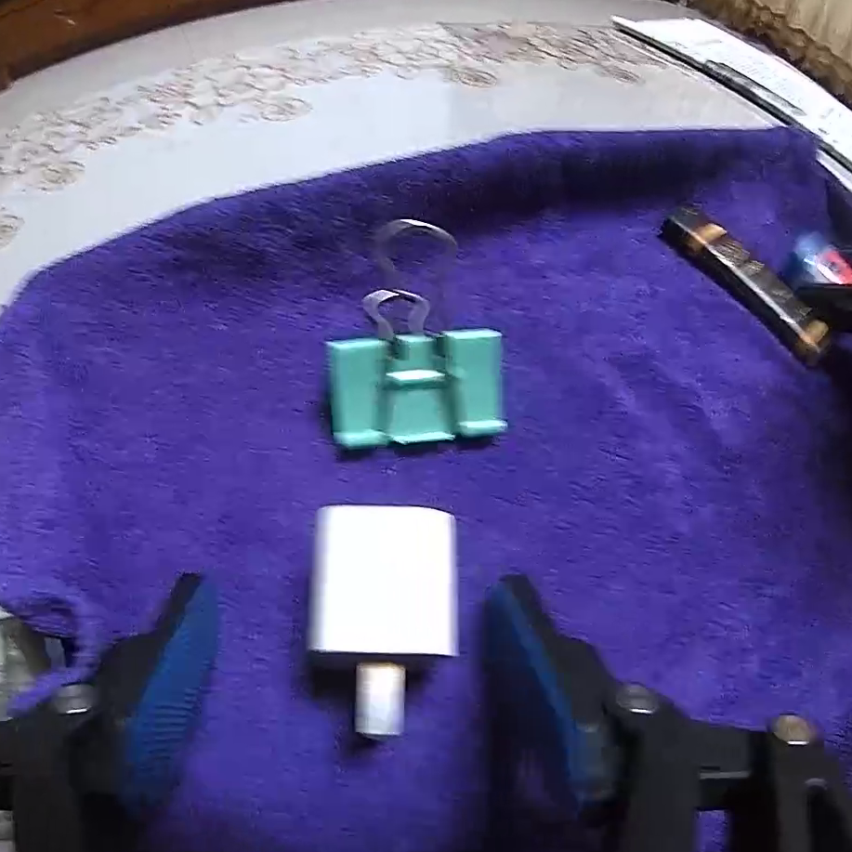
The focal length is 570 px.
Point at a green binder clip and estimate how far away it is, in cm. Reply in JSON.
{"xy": [407, 388], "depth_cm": 13.8}
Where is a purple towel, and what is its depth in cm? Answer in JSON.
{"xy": [763, 535], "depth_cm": 12.7}
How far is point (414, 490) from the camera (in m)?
0.138
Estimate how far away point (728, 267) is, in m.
0.167
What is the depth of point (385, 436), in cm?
14.1
